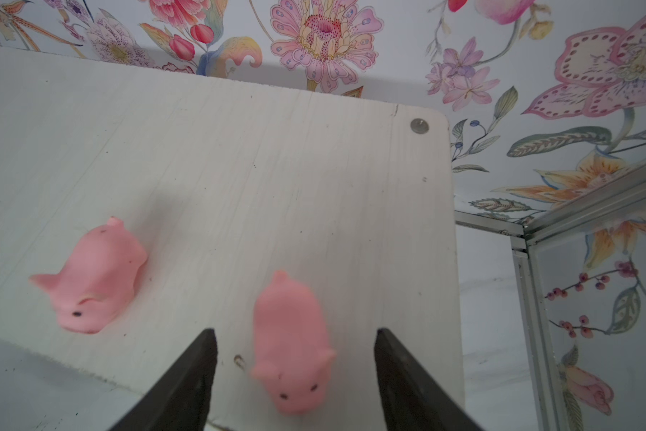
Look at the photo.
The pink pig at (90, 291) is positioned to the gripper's left.
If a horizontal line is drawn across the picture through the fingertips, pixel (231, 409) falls below it.
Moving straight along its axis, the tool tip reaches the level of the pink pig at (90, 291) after 0.5in.
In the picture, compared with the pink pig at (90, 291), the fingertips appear lower.
